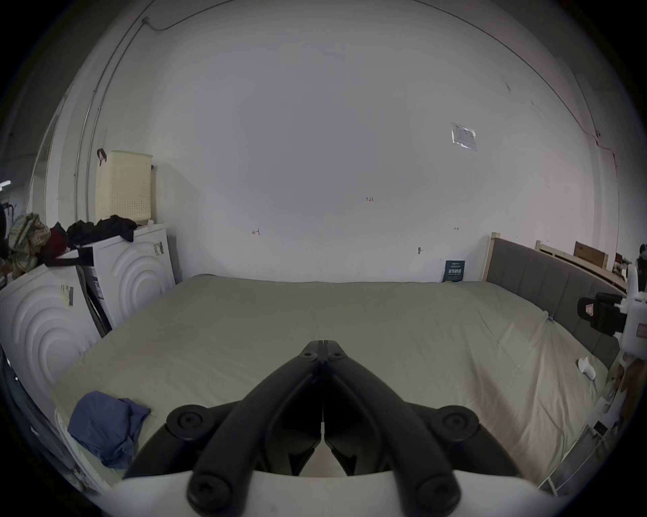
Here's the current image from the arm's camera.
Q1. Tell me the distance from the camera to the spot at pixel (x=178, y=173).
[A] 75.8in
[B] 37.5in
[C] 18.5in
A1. B

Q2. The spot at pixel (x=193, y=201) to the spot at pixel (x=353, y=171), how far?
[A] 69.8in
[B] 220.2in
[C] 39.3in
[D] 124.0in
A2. C

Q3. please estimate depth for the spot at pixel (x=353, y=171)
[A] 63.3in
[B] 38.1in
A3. B

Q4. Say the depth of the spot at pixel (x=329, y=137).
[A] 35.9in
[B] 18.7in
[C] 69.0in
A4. A

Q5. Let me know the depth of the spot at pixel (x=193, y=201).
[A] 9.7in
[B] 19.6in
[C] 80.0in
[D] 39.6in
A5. D

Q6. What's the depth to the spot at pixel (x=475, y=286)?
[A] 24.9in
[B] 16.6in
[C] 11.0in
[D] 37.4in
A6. D

